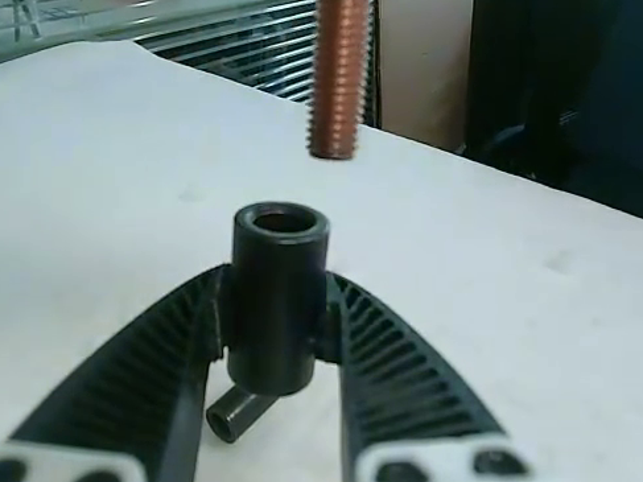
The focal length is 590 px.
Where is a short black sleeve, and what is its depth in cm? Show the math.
Pixel: (280, 280)
Endpoints: (267, 395), (279, 202)
Size in the image = √((279 - 267)² + (395 - 202)²) = 193 px
Real size ≈ 4.3 cm
Depth = focal length · real size / size in the image = 590 · 4.3 / 193 = 13.1 cm
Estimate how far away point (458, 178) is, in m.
0.501
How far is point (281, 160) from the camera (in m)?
0.518
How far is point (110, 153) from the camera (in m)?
0.520
